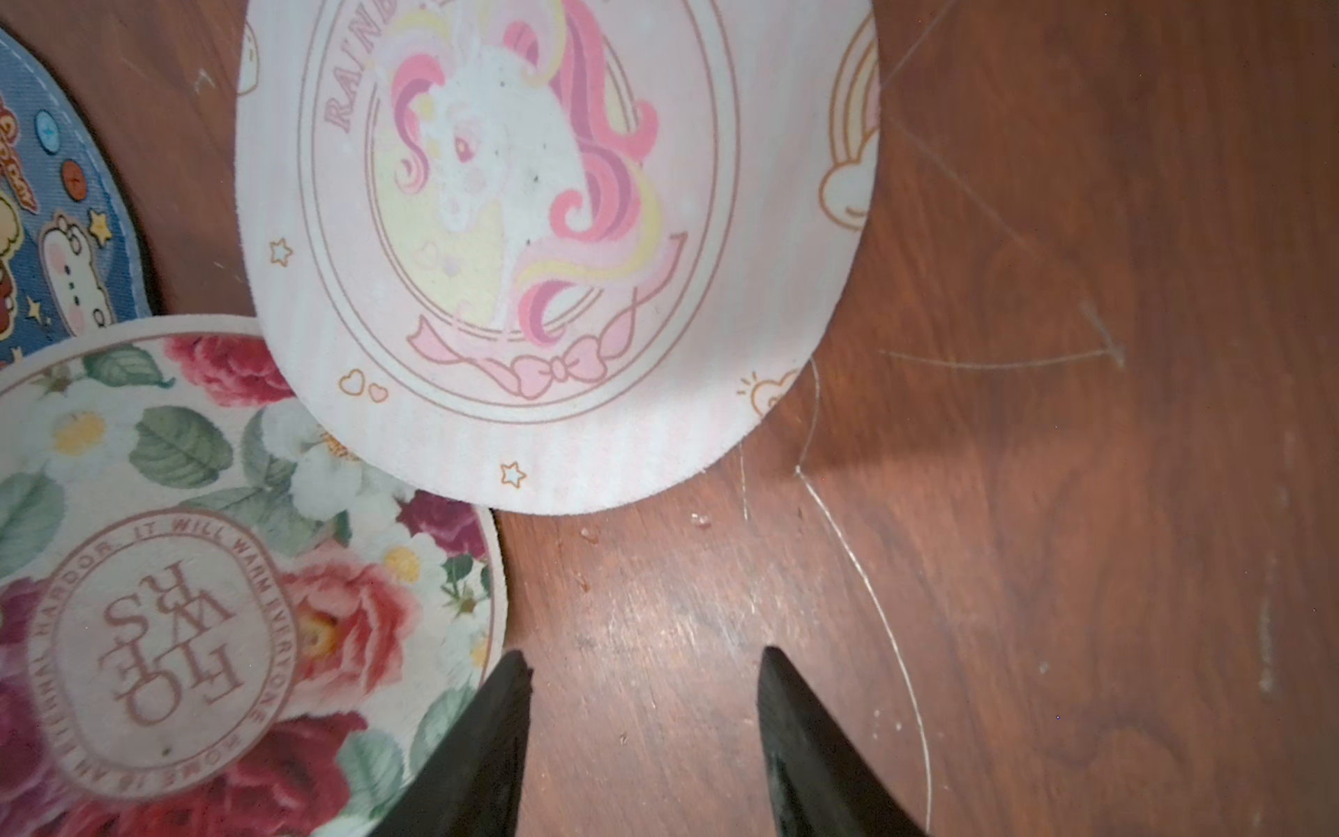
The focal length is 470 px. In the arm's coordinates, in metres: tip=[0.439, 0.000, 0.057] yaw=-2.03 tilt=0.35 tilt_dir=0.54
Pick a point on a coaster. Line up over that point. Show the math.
Coaster: pixel (253, 605)
Spot straight below the gripper: (696, 558)
Offset right in the image ≈ -0.133 m
Offset up in the image ≈ -0.021 m
Image right, in the arm's axes = (cos(yaw), sin(yaw)) = (cos(-2.03), sin(-2.03)) = (-0.443, -0.896)
Image up, in the arm's axes = (-sin(yaw), cos(yaw)) = (0.896, -0.443)
Move = offset right × image right + offset up × image up = -0.133 × (-0.443, -0.896) + (-0.021) × (0.896, -0.443) = (0.040, 0.128) m
New position = tip + move = (0.439, 0.000) + (0.040, 0.128) = (0.479, 0.128) m
Length of the move = √(0.040² + 0.128²) = 0.134 m
Lined up already (within 0.02 m)? 0.134 ≥ 0.02, so no
